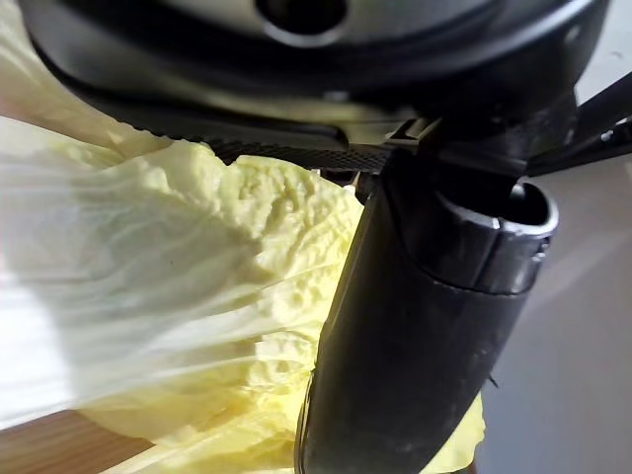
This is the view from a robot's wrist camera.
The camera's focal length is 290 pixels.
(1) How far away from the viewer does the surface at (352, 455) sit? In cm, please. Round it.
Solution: 7 cm
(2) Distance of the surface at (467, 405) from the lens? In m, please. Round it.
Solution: 0.06 m
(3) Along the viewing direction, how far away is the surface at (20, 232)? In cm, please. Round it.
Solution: 10 cm
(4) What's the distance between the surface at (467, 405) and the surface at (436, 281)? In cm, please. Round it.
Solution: 3 cm
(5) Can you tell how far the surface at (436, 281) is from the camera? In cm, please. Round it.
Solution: 5 cm
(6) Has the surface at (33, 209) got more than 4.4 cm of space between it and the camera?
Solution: yes
